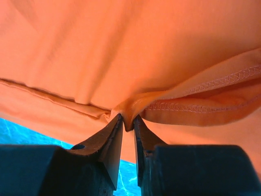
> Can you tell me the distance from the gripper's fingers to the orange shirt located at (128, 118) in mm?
6 mm
